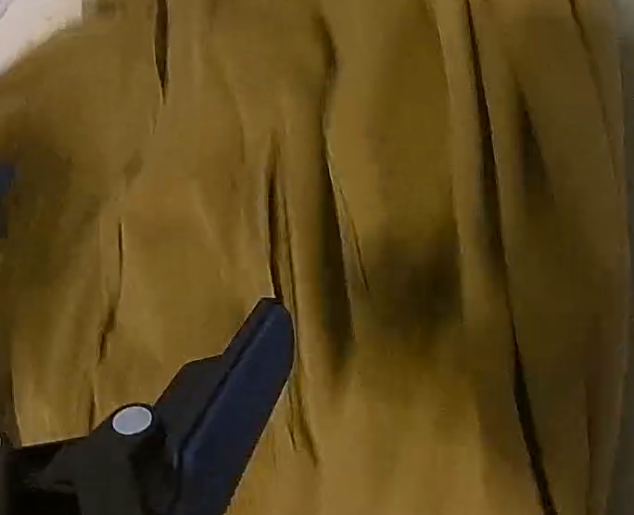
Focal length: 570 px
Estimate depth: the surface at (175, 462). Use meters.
0.082 meters.
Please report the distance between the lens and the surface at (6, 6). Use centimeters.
67.8 centimeters.
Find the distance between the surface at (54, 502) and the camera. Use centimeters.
7.7 centimeters.
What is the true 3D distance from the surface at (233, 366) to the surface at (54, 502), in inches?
1.6 inches.
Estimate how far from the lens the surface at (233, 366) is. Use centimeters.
9.9 centimeters.
